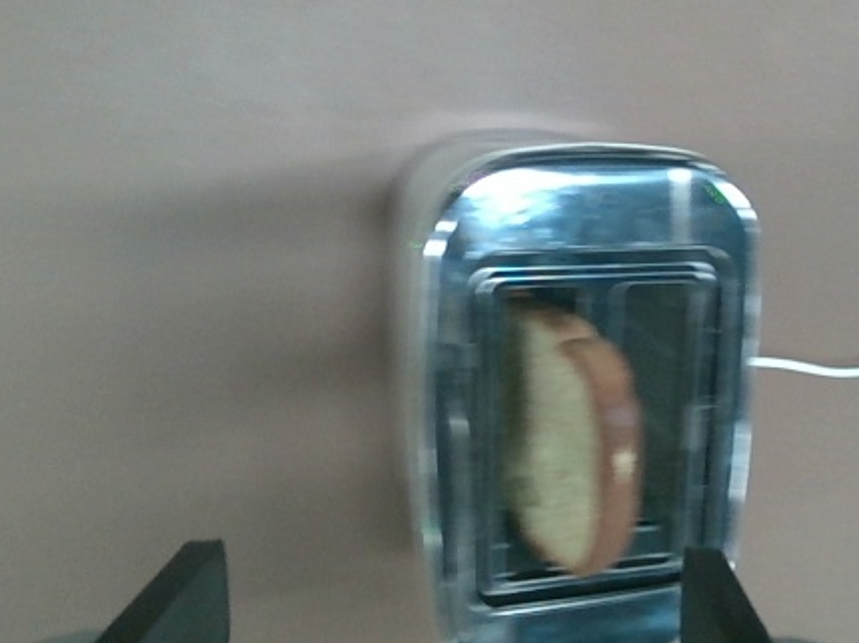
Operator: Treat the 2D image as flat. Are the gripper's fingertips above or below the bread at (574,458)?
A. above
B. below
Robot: B.
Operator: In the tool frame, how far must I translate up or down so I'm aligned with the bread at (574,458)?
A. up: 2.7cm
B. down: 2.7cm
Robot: B.
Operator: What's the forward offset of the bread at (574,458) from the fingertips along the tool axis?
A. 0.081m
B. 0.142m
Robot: B.
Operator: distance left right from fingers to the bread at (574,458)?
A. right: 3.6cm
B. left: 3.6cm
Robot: A.
